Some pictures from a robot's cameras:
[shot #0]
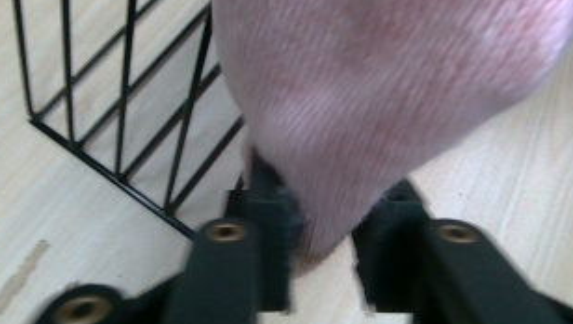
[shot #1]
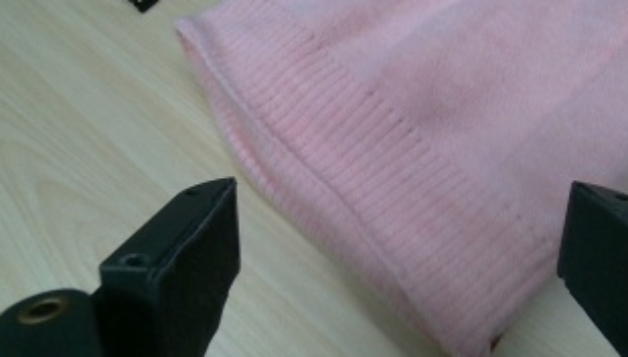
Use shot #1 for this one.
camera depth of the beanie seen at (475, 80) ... 6.4 in
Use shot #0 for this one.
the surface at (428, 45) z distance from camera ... 2.5 in
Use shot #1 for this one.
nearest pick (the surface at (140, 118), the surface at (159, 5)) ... the surface at (140, 118)
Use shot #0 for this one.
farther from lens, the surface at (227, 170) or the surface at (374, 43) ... the surface at (227, 170)
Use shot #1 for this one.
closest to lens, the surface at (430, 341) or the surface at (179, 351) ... the surface at (179, 351)
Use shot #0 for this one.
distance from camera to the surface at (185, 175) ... 8.9 in
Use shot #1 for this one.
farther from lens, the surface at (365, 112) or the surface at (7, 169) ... the surface at (7, 169)
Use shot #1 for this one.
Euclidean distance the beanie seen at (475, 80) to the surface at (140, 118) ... 6.5 in
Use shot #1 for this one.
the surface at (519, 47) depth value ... 6.3 in
